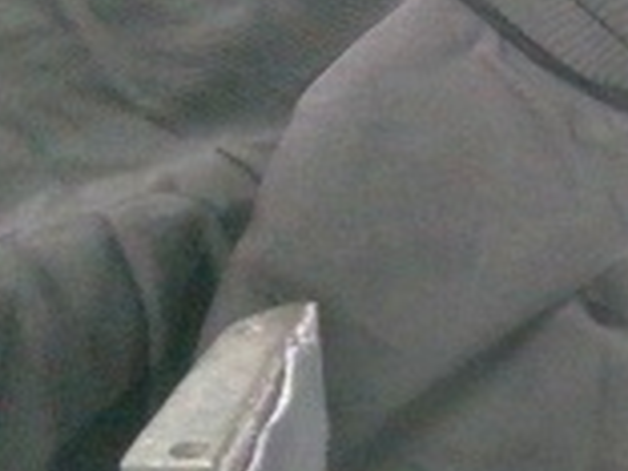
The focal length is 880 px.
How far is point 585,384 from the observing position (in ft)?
0.452

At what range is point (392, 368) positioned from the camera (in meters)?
0.129

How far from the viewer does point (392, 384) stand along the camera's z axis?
0.419ft

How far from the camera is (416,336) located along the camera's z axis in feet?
0.437

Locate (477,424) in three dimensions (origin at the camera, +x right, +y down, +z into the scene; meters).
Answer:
(0.025, 0.029, 0.131)

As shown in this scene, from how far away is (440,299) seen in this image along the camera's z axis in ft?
0.450

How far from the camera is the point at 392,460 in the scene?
125 mm

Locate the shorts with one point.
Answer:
(477, 235)

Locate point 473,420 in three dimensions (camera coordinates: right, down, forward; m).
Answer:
(0.025, 0.029, 0.132)

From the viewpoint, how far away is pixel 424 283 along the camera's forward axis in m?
0.139

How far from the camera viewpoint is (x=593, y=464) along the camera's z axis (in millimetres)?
128
